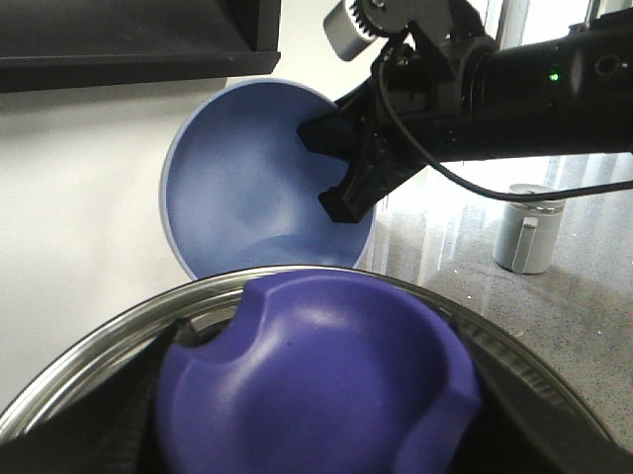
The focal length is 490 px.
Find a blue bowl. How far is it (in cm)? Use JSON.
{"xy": [334, 374], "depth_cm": 8.9}
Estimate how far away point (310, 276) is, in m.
0.10
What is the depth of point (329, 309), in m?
0.10
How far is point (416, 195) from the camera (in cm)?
107.3
